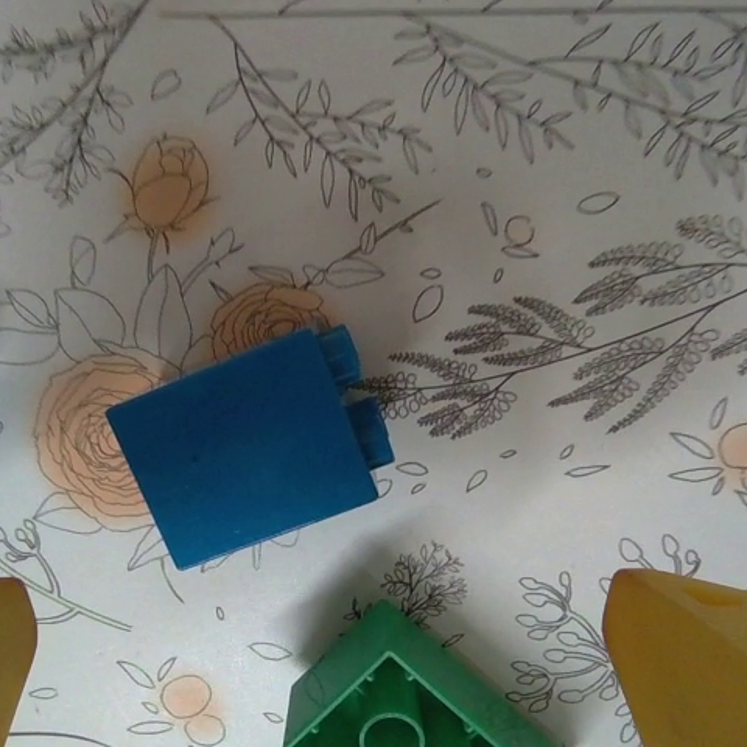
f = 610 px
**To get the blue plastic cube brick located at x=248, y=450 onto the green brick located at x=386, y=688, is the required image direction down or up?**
down

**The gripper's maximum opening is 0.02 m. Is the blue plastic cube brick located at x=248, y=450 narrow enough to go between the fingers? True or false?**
false

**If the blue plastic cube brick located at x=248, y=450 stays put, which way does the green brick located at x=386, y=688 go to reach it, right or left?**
left

